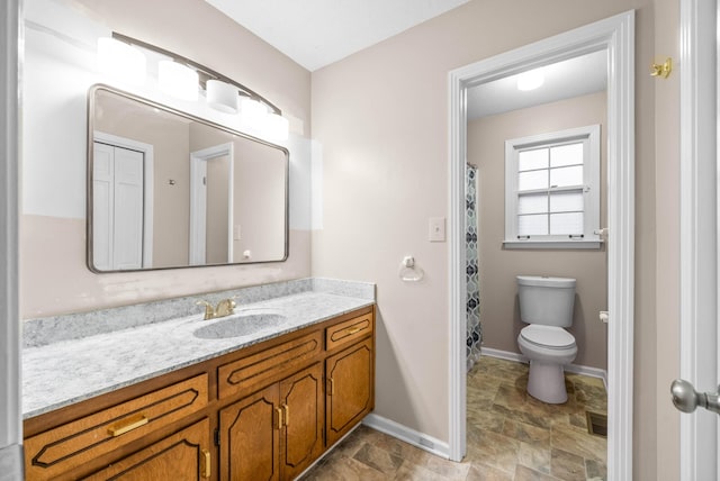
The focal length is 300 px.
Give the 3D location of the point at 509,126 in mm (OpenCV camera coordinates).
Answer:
(1384, -1060, 2783)

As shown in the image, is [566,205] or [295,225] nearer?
[295,225]

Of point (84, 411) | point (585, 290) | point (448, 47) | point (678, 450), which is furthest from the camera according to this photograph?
point (585, 290)

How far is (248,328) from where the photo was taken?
1536 millimetres

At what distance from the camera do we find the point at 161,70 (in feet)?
4.43

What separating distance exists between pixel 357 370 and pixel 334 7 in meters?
1.98

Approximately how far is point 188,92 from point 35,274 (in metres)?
0.96

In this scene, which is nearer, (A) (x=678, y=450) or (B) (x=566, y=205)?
(A) (x=678, y=450)

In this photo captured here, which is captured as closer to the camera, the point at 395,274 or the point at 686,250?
the point at 686,250

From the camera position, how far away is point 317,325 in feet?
4.71

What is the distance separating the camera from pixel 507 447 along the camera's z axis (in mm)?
1657

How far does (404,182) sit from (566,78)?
1.59 m

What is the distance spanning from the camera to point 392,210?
1.80m

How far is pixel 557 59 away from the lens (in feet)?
4.53

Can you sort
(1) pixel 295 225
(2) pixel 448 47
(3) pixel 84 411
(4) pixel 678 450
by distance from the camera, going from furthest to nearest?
(1) pixel 295 225
(2) pixel 448 47
(4) pixel 678 450
(3) pixel 84 411

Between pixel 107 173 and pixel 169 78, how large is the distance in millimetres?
509

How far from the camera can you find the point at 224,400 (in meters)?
1.05

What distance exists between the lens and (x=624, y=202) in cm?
120

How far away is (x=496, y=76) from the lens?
153 cm

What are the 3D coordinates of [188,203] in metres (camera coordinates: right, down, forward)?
(-0.86, -0.18, 1.51)

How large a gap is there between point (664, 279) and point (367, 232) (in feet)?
4.40

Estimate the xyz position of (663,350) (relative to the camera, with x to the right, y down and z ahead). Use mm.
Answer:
(1101, 398, 1089)

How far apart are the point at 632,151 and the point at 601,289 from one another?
5.45 ft
